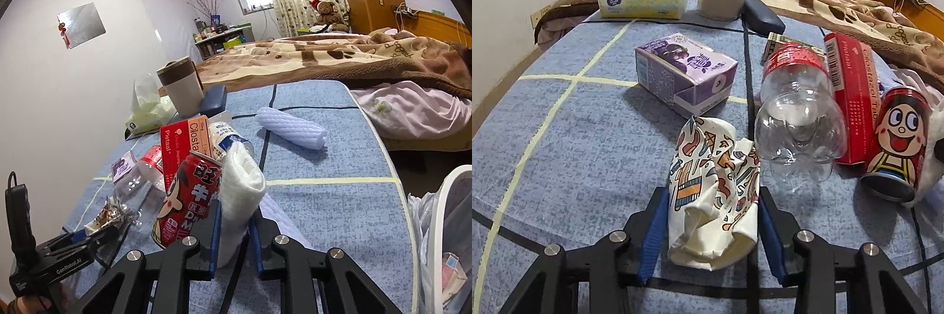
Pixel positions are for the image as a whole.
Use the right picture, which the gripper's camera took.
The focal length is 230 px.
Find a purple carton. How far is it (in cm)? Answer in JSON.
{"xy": [685, 70], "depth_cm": 15.8}
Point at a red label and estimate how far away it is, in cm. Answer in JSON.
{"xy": [796, 56], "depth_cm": 16.1}
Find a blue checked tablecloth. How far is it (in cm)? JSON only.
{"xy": [573, 155], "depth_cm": 13.9}
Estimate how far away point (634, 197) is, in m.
0.128
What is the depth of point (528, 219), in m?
0.101
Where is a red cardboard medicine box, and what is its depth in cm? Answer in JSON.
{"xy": [850, 92], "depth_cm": 16.0}
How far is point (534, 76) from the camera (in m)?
0.189
